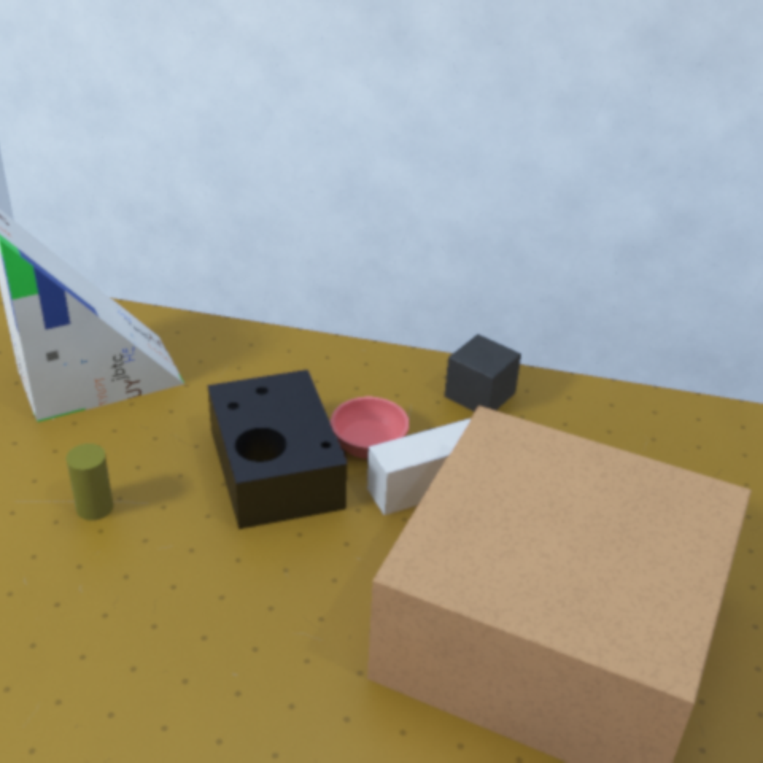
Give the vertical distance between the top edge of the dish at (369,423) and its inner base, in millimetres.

15

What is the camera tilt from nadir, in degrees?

52

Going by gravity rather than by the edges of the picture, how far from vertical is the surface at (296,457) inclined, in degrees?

90

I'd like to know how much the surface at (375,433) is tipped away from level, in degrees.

0

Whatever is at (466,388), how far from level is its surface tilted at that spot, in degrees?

90

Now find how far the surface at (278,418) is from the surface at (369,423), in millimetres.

83

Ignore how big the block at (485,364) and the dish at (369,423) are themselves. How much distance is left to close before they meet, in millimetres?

47

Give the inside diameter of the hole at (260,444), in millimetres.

33

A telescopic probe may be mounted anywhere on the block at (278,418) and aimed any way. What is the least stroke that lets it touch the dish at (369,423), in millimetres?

7

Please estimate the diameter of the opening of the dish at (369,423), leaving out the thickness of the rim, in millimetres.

49

